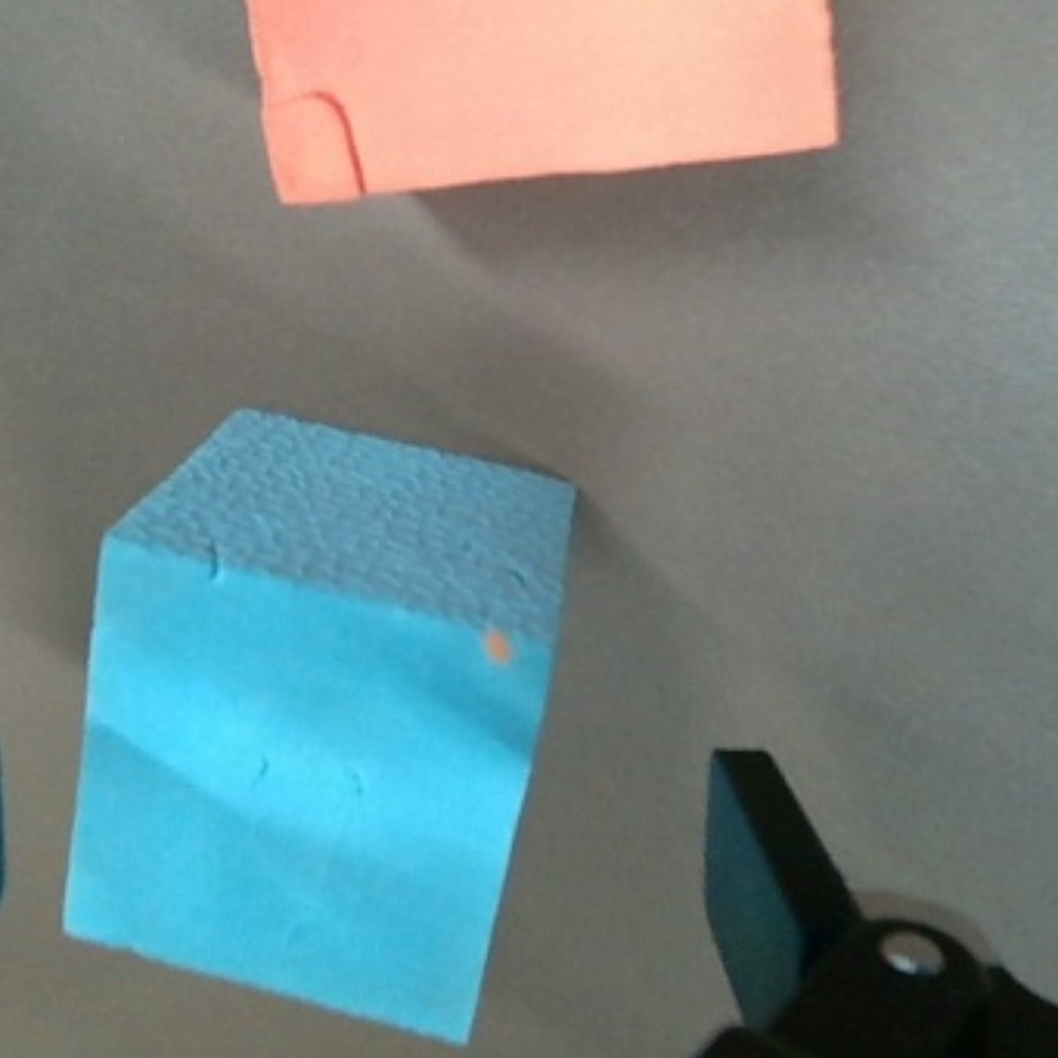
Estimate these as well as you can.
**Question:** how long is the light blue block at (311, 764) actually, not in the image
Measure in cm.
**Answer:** 8.1 cm.

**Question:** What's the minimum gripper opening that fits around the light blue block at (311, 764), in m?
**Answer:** 0.057 m.

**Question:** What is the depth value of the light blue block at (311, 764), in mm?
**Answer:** 152 mm.

